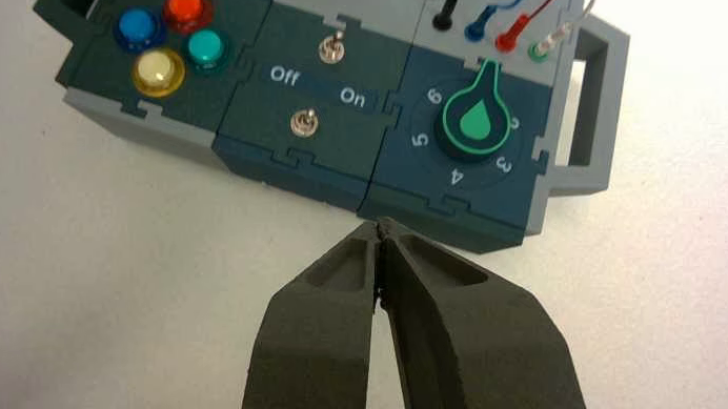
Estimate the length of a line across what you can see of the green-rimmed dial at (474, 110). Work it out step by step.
True span ≈ 4.0 cm
Edge pixels: (456, 92), (505, 140)
Span in pixels = √((505 − 456)² + (140 − 92)²) = 69 px
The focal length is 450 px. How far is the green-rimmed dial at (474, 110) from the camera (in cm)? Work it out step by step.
Distance = focal length × true span ÷ span in pixels = 450 × 4.0 ÷ 69 = 26.1 cm
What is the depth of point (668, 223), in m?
0.365
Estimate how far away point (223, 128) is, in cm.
27.7
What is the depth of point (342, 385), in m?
0.069
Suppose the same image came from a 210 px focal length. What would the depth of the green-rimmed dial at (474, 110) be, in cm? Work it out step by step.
Distance = focal length × true span ÷ span in pixels = 210 × 4.0 ÷ 69 = 12.2 cm
